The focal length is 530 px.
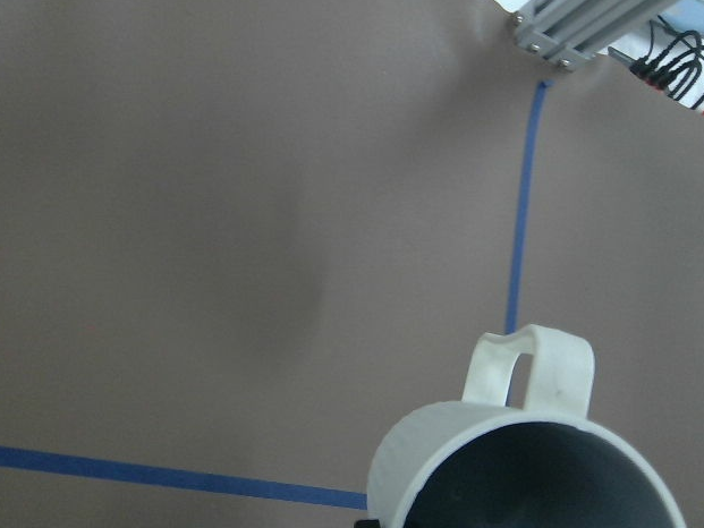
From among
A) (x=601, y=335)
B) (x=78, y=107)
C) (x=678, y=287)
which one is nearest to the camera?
(x=78, y=107)

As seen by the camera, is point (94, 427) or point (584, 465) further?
point (94, 427)

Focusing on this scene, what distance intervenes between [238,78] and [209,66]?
0.02 metres

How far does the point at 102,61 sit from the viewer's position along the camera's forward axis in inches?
12.67

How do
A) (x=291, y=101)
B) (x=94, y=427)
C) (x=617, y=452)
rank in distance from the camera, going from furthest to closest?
(x=291, y=101)
(x=94, y=427)
(x=617, y=452)

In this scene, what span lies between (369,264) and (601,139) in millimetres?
259

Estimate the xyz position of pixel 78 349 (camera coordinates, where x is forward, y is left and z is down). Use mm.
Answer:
(295, 154, 48)

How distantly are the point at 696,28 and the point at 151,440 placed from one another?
780mm

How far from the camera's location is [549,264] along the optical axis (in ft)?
1.41

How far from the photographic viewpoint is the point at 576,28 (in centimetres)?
41.5

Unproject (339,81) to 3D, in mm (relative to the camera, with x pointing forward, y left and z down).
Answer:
(382, 9, -132)

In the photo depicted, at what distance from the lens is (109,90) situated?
0.32 m

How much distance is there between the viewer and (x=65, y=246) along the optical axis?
300 millimetres

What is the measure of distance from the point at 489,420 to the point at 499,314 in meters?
0.26

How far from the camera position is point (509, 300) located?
1.345 feet

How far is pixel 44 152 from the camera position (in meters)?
0.30

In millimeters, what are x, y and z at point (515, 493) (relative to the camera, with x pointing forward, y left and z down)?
(206, -64, 90)

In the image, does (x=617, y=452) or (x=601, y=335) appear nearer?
(x=617, y=452)

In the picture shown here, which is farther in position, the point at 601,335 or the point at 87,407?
the point at 601,335

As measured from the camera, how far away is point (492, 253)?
0.41 metres

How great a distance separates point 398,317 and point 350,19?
0.22m

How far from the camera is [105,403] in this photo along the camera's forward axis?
11.67 inches

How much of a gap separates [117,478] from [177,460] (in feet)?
0.11
